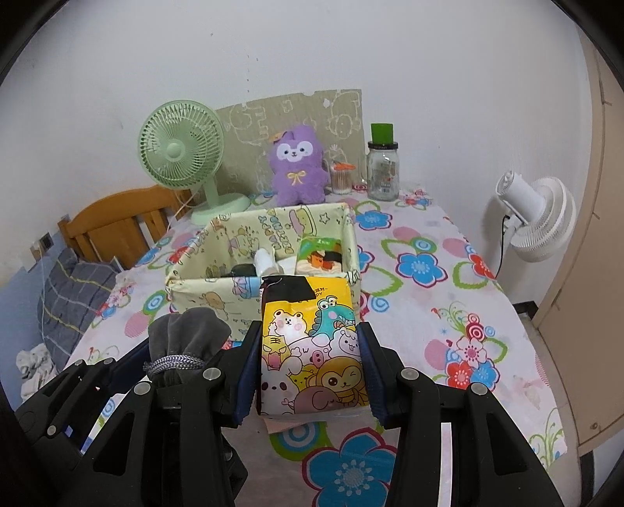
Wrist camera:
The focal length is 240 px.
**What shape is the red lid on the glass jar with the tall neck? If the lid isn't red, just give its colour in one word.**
Green

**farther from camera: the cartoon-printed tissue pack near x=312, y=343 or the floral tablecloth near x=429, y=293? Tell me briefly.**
Looks like the floral tablecloth.

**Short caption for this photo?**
Gripper holding a cartoon-printed pack

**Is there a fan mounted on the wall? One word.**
Yes

